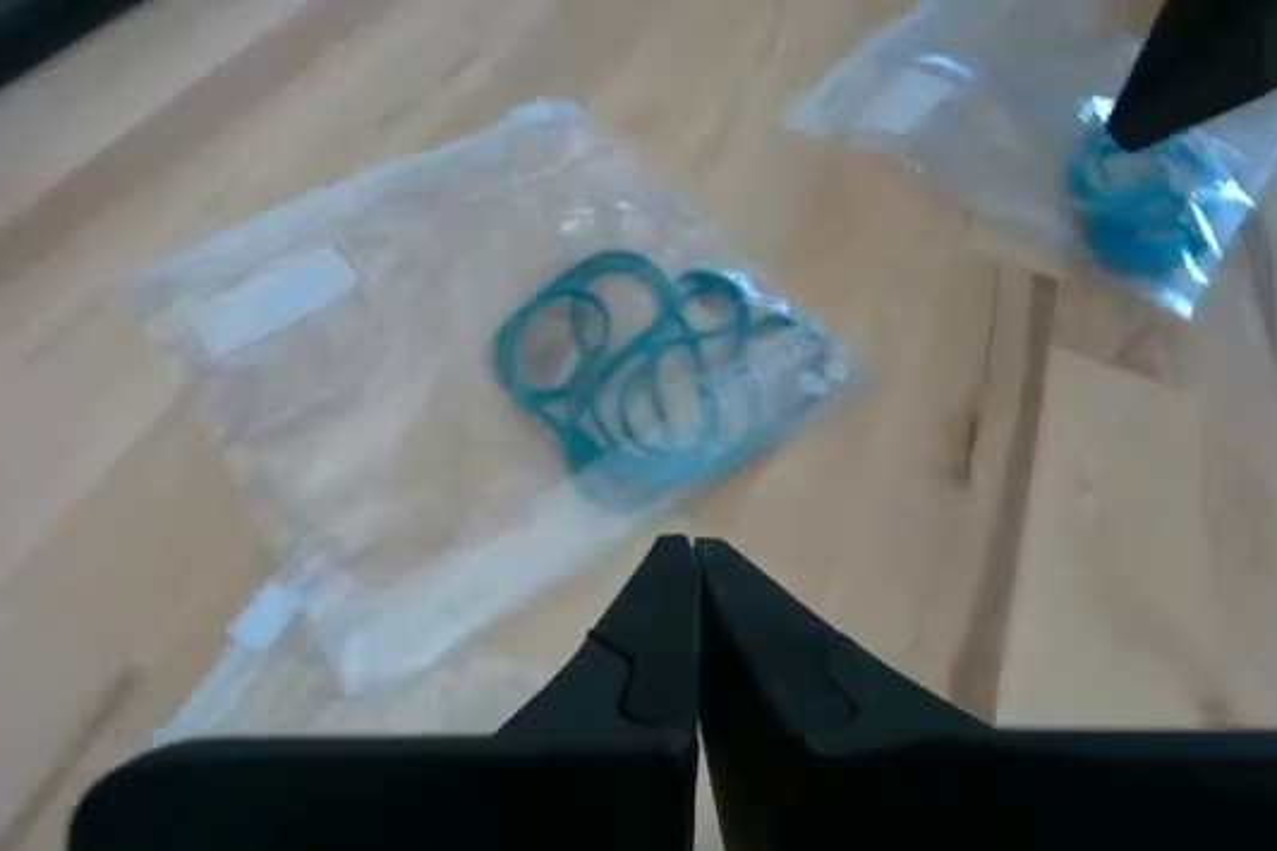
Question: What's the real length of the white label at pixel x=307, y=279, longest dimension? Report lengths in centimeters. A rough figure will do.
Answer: 5 cm

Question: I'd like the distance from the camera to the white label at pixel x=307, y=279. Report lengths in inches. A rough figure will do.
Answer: 9 in

